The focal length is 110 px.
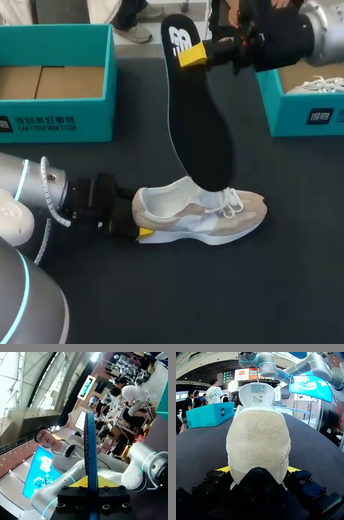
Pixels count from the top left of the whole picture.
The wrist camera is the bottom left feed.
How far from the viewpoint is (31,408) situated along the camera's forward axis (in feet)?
17.340

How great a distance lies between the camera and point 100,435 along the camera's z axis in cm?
298.7

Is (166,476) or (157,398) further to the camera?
(157,398)

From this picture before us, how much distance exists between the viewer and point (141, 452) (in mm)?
411

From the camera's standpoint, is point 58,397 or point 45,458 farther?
point 58,397

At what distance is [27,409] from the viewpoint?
16.317 feet

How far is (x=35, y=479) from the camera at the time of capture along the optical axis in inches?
62.38

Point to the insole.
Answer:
(89, 443)

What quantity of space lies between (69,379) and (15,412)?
12.215ft

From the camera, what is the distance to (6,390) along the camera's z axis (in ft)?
11.371

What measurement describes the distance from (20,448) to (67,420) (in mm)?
4643

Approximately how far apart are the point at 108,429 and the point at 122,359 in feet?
10.769

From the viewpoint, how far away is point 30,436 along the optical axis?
18.701 feet

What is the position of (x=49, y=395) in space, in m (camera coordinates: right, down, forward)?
(-2.123, -2.441, 6.068)

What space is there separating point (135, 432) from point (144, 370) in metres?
3.019

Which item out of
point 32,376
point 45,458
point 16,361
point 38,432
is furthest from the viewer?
point 32,376

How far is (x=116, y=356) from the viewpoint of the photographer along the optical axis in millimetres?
3477

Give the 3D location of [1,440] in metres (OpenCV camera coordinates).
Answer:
(-3.781, 0.195, 3.918)
